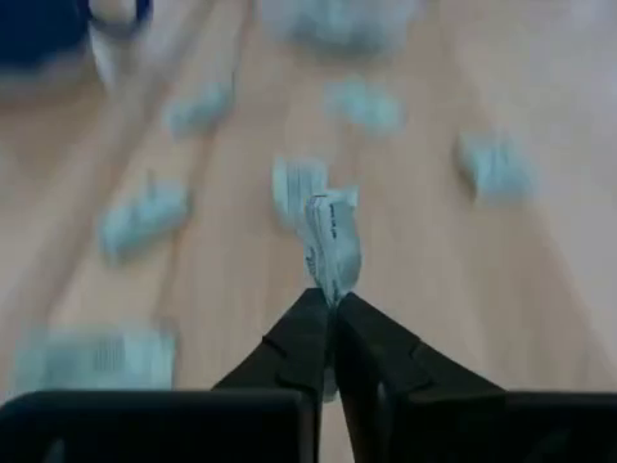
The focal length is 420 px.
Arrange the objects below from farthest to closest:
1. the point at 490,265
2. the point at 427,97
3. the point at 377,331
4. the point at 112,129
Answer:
the point at 427,97
the point at 112,129
the point at 490,265
the point at 377,331

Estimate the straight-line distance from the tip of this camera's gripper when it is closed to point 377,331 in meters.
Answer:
0.031

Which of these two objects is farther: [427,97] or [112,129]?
[427,97]

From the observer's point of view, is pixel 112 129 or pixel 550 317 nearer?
pixel 550 317

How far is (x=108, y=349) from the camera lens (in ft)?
0.550

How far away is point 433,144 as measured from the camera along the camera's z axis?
0.274 metres

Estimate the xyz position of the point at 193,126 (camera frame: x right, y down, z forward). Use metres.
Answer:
(-0.080, -0.073, 0.285)

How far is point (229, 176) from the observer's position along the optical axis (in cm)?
24.8

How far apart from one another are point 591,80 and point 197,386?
1.198ft

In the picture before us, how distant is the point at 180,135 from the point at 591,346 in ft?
0.830

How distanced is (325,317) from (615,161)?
10.35 inches

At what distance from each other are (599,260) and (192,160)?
22.8cm

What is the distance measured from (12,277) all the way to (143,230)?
0.065 meters

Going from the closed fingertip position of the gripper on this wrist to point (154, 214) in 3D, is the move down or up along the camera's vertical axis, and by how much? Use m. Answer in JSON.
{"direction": "up", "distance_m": 0.029}

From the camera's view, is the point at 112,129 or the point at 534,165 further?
the point at 112,129

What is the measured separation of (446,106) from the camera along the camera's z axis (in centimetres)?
30.8

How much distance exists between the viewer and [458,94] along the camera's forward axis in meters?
0.320

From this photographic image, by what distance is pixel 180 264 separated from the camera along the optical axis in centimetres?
20.1

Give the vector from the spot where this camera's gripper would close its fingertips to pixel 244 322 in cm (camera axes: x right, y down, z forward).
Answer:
(-3.2, 2.0, 7.1)

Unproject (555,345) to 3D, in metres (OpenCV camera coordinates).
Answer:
(0.102, 0.047, 0.177)

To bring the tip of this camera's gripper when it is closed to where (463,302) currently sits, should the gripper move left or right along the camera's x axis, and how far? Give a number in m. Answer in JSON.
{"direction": "right", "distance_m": 0.065}

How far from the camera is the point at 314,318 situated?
0.086m

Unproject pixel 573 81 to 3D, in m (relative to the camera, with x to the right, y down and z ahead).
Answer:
(0.206, -0.117, 0.335)

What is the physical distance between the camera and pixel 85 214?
224mm

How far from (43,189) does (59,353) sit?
117 millimetres

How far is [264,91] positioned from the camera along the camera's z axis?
0.320 meters

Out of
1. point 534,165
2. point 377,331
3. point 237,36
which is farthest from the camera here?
point 237,36
